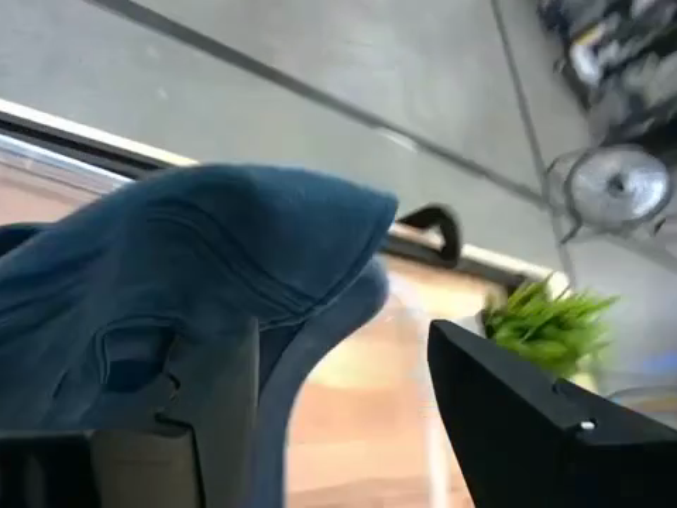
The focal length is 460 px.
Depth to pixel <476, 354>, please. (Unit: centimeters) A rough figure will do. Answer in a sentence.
The depth of pixel <476, 354> is 9 centimeters.
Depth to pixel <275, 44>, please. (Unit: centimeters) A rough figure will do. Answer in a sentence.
The depth of pixel <275, 44> is 188 centimeters.
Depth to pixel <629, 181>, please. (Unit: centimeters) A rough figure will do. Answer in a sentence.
The depth of pixel <629, 181> is 324 centimeters.
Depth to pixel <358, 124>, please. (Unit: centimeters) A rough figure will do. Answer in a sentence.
The depth of pixel <358, 124> is 206 centimeters.
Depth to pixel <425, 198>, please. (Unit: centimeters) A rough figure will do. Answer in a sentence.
The depth of pixel <425, 198> is 219 centimeters.
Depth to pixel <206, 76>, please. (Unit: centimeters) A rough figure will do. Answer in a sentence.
The depth of pixel <206, 76> is 157 centimeters.
